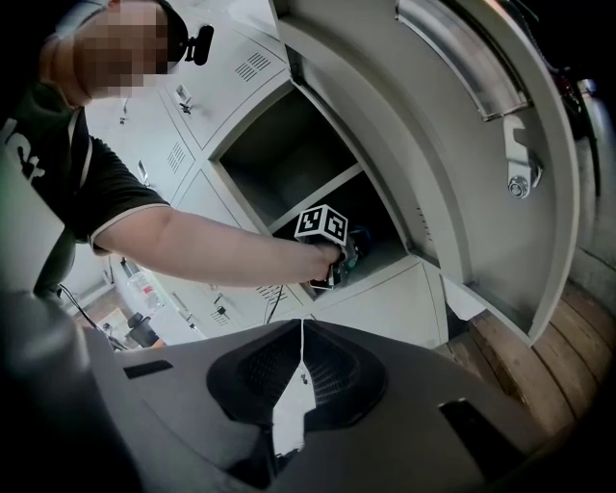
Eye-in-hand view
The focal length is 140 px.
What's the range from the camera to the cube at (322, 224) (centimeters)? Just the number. 25.9
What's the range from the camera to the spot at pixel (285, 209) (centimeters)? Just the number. 59.5
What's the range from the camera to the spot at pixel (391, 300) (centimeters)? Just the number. 30.0
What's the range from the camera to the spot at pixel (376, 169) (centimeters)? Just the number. 21.6
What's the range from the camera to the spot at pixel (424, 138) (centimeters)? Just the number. 8.5
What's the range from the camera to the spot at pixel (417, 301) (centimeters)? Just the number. 28.9
